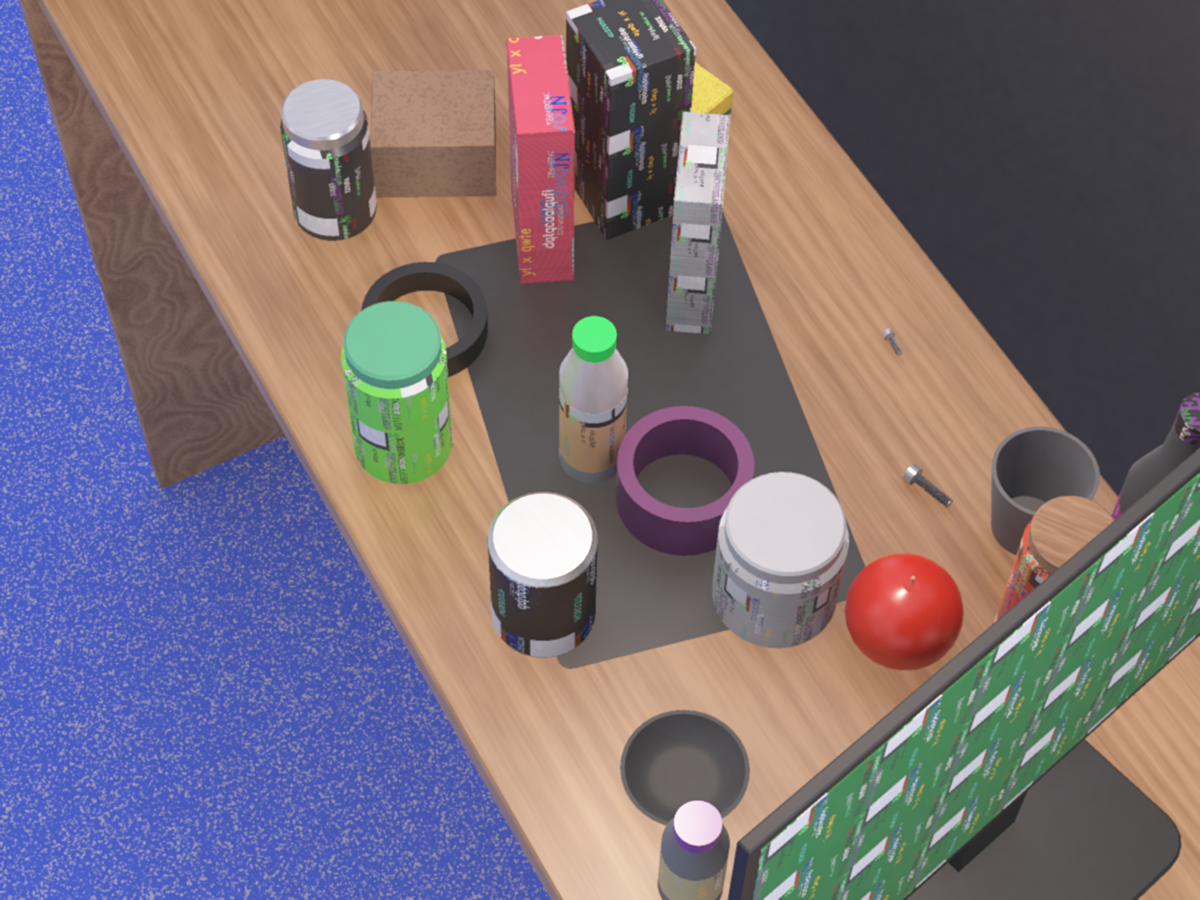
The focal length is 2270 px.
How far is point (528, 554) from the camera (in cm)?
151.4
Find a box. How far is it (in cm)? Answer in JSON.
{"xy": [697, 221], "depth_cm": 163.3}
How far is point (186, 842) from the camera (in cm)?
240.5
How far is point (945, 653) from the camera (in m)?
1.56
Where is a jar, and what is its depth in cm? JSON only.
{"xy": [397, 392], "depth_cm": 156.9}
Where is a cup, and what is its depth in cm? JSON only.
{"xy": [1036, 478], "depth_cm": 165.3}
